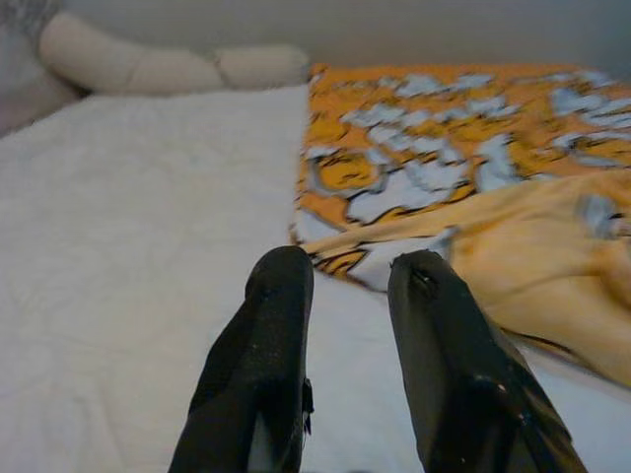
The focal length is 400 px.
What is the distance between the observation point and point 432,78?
1.144m

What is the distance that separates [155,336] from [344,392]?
0.194m

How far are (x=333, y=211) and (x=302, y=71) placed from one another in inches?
30.94

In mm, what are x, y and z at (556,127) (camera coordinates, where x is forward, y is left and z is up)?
(795, -467, 228)

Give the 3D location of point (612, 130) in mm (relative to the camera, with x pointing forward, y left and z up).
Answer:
(769, -558, 215)

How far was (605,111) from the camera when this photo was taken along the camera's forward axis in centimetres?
85.4

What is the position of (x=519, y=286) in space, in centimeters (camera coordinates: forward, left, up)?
(35.6, -17.5, -3.9)

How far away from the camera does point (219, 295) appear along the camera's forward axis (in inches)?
17.22

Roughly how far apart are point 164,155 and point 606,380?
0.755m

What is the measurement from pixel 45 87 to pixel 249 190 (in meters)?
0.817

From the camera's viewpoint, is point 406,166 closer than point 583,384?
No

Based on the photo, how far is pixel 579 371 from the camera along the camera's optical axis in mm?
340

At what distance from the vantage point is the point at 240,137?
836 millimetres

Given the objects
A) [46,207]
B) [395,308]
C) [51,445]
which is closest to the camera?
[395,308]

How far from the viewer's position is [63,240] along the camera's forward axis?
0.538 metres

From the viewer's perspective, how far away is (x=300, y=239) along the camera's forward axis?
0.499 meters

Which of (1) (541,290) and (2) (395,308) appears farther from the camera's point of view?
(1) (541,290)

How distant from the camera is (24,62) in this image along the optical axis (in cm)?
100.9

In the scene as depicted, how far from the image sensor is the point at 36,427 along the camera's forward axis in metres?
0.325

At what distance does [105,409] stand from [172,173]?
459mm

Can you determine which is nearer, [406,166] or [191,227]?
[191,227]

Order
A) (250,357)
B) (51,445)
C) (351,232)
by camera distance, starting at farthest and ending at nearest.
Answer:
(351,232), (51,445), (250,357)

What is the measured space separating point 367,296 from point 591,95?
895 mm
